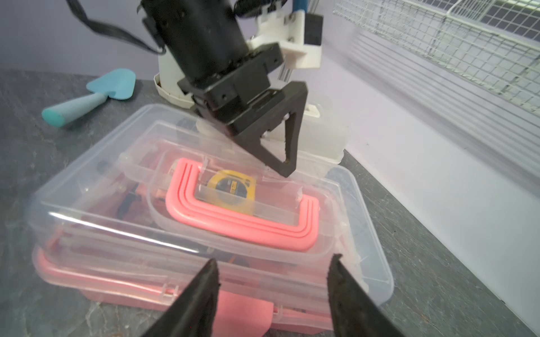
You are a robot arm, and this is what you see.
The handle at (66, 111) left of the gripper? Yes.
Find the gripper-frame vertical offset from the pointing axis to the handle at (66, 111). Up: 2.8 cm.
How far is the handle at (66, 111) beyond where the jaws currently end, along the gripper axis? Around 22.0 cm.
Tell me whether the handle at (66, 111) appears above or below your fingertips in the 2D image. Above.
